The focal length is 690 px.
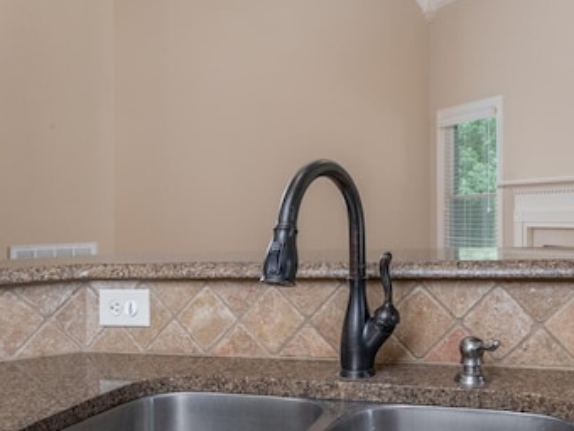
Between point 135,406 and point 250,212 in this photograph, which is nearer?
point 135,406

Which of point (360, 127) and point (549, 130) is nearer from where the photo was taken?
point (549, 130)

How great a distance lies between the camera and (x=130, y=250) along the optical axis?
4872 millimetres

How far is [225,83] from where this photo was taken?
17.3 feet

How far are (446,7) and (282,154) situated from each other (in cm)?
205

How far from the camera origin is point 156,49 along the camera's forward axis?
16.4ft

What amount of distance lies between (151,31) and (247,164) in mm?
1140

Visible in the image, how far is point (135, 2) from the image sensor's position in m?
4.97

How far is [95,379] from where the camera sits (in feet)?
4.01

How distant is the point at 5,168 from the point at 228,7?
81.6 inches

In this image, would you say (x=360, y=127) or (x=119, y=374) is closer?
(x=119, y=374)

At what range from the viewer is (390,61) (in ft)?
19.8

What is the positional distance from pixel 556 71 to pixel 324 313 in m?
4.18

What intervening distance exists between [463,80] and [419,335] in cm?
490

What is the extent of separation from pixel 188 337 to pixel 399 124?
487 cm

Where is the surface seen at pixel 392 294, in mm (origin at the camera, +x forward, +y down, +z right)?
(1226, 143, 191)

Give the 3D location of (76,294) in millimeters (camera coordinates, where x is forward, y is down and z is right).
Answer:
(1456, 164, -424)

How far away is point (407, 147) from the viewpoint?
6037mm

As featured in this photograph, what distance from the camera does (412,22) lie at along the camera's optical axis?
619cm

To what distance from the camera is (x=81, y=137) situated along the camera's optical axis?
448 cm

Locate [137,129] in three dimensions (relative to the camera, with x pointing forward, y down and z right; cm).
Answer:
(487, -58, -100)

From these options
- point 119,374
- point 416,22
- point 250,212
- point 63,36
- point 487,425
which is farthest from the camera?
point 416,22

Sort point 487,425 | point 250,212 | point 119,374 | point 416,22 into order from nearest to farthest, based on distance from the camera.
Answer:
point 487,425, point 119,374, point 250,212, point 416,22
